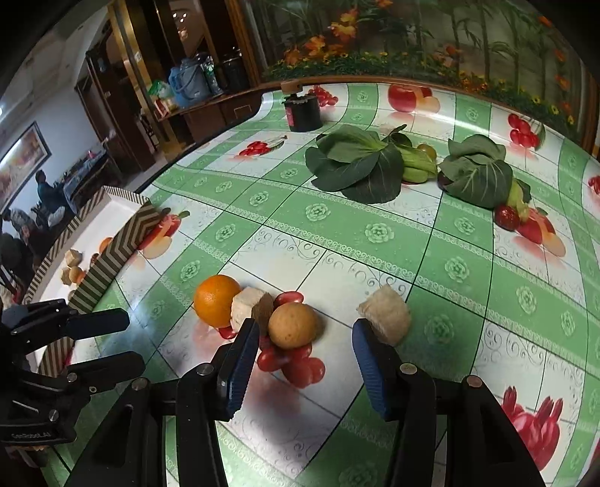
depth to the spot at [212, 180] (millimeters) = 283
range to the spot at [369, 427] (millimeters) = 97
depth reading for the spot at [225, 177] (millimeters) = 279
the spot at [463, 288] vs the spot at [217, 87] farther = spot at [217, 87]
